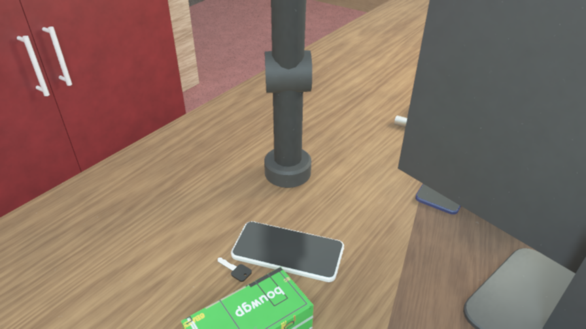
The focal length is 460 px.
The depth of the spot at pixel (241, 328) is 47.4 centimetres.
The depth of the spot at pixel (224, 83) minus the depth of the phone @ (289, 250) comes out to 175.0 centimetres.
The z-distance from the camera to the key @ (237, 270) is 62.5 centimetres.
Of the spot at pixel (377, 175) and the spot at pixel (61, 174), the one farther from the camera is the spot at pixel (61, 174).
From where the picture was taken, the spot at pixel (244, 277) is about 61.6 centimetres away.
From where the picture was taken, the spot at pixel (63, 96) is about 113.2 centimetres away.
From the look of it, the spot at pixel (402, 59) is 114.6 centimetres from the camera.
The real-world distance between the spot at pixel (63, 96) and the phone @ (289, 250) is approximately 79.4 centimetres.
